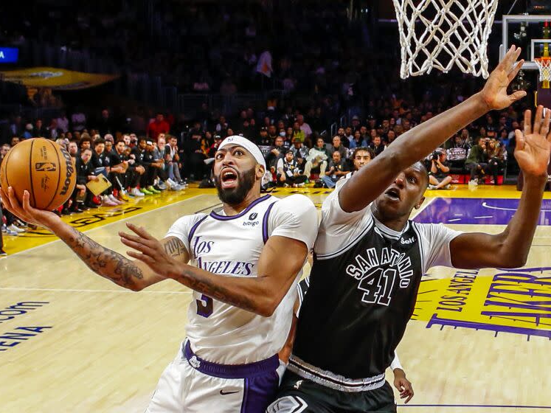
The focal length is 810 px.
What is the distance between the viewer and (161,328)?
7.94 metres

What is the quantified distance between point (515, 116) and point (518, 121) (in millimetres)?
197

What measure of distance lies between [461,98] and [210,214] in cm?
2358

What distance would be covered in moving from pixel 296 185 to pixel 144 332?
13.6m

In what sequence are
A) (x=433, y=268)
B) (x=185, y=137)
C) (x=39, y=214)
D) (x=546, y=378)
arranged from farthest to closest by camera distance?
(x=185, y=137), (x=433, y=268), (x=546, y=378), (x=39, y=214)

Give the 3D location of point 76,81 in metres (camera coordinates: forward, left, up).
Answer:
(25.16, 6.20, 3.89)

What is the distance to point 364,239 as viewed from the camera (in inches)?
132

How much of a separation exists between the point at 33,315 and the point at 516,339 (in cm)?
493

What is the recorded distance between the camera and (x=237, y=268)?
344cm

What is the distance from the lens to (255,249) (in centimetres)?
348

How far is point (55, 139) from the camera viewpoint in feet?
63.5

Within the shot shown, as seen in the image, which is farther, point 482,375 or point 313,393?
point 482,375

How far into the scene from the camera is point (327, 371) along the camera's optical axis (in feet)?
11.0

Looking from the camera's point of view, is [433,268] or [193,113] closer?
[433,268]

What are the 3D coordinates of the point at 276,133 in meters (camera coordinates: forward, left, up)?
(23.98, -0.02, 2.18)

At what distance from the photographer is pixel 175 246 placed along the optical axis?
3.59 m

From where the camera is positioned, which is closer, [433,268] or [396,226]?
[396,226]

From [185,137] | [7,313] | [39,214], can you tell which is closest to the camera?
[39,214]

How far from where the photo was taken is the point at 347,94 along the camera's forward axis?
27154 mm

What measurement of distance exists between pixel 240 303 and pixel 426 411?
3.11 meters

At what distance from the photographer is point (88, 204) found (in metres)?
17.0

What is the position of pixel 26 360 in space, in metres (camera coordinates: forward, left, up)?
(7.01, 2.15, -1.33)

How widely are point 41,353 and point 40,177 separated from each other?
415 cm
